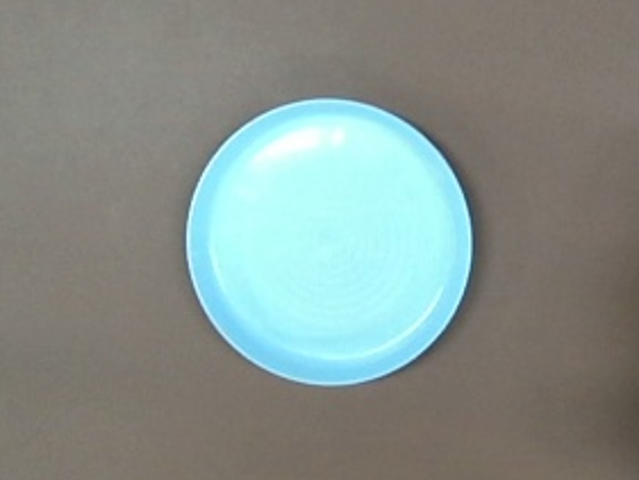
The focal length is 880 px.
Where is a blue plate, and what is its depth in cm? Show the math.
Position in the image: (328, 242)
Edge pixels: (187, 242), (474, 242)
Size in the image = 474 - 187 = 287 px
True size ≈ 18.7 cm
Distance from the camera = focal length * true size / size in the image = 880 * 18.7 / 287 = 57.3 cm
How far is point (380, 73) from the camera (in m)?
0.571
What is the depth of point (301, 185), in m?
0.574
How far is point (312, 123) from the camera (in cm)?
56.6
